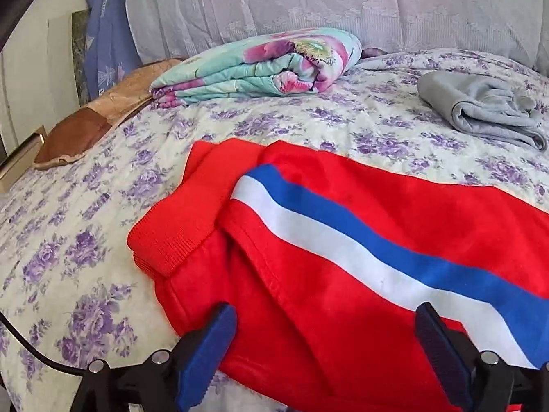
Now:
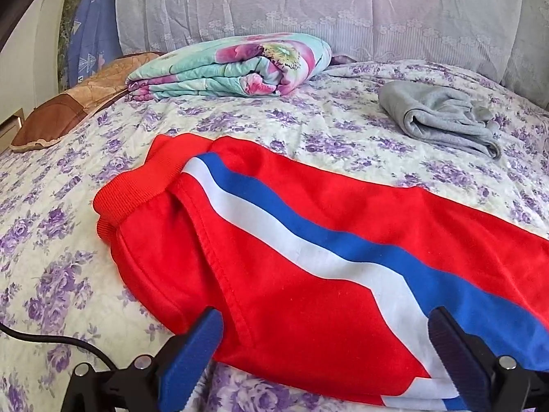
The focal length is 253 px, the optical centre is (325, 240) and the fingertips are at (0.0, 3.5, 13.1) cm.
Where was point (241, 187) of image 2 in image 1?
[306, 203]
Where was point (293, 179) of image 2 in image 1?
[365, 188]
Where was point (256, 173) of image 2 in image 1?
[321, 185]
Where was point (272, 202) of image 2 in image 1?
[344, 218]
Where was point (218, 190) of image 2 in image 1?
[279, 208]
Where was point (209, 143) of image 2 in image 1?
[261, 150]
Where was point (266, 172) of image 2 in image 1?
[333, 183]
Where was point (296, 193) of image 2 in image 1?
[371, 205]
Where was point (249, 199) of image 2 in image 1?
[316, 216]
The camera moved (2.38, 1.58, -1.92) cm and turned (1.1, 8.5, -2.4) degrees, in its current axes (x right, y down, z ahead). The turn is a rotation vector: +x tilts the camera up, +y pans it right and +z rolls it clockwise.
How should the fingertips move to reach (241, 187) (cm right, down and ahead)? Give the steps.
Same point in image 1: (306, 203)
Lens distortion: too large to triangulate
Depth by eye: about 15.6 cm
Right of the camera: about -5.5 cm
Down from the camera: about -3.4 cm
Offset = (right, down, depth) - fingertips = (-5.5, -3.4, 15.6) - (0.0, 3.5, 13.1) = (-5.5, -6.9, 2.5) cm
Between the fingers? no
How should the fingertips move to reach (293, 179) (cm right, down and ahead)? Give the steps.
Same point in image 1: (365, 188)
Lens distortion: too large to triangulate
Depth by eye: about 19.0 cm
Right of the camera: about -2.5 cm
Down from the camera: about -4.7 cm
Offset = (right, down, depth) - fingertips = (-2.5, -4.7, 19.0) - (0.0, 3.5, 13.1) = (-2.5, -8.2, 5.9) cm
Between the fingers? no
